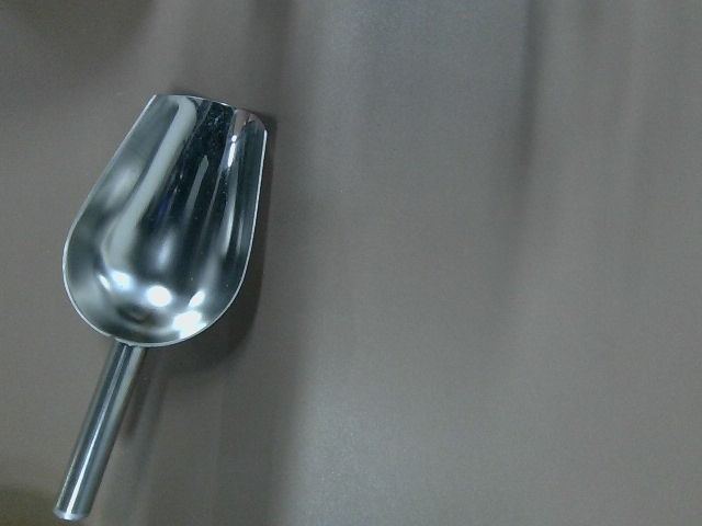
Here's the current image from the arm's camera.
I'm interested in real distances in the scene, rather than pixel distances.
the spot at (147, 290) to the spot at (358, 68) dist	166 millimeters
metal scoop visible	Y
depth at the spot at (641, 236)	284 millimeters
